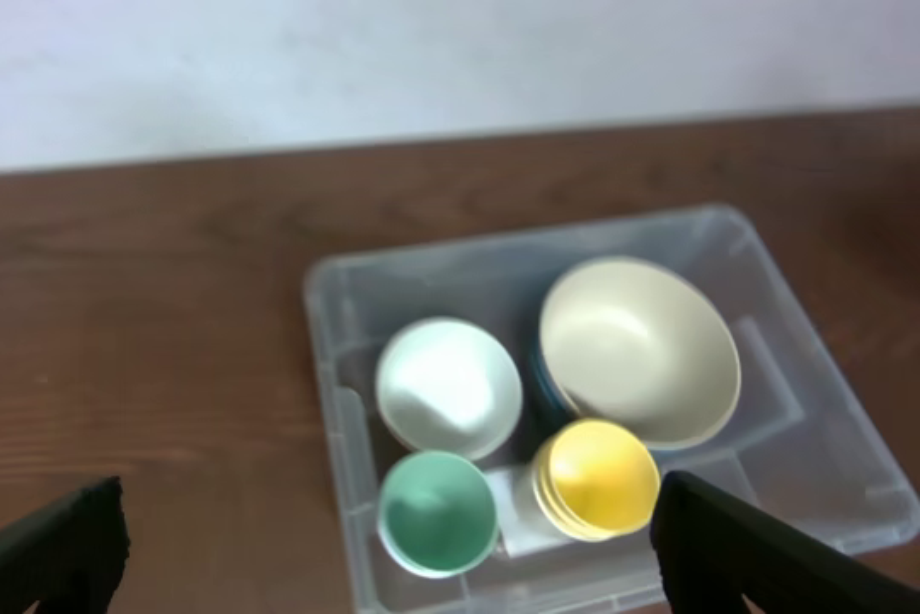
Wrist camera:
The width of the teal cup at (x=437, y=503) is 0.077 m.
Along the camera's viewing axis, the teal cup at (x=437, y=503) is 0.391 m out.
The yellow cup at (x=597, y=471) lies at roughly 0.420 m from the camera.
